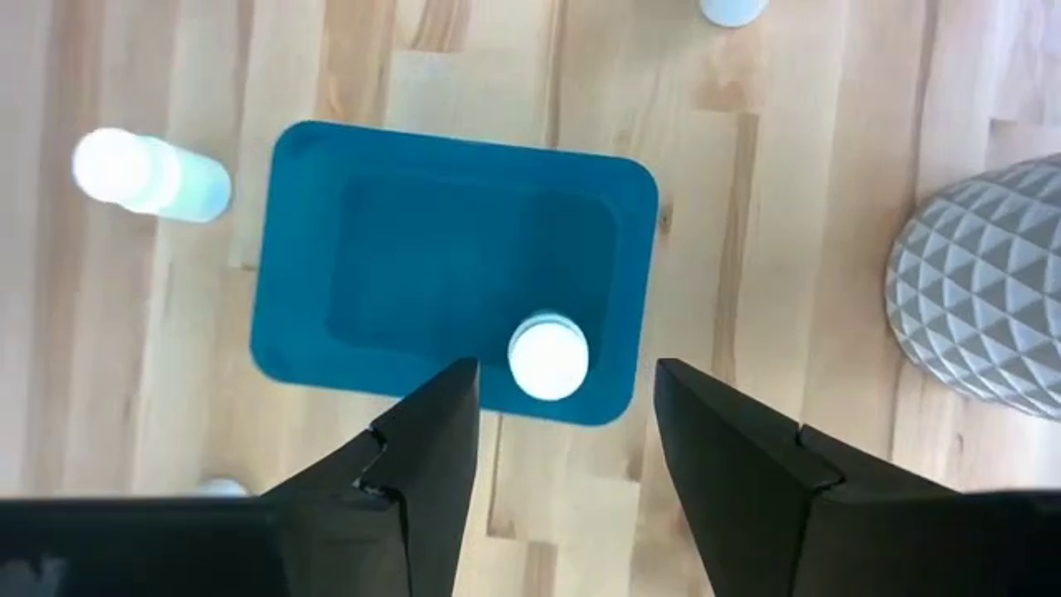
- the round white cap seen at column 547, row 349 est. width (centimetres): 4
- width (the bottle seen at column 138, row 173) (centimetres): 4
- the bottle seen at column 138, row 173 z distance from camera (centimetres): 26
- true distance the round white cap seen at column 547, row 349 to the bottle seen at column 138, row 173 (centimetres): 21
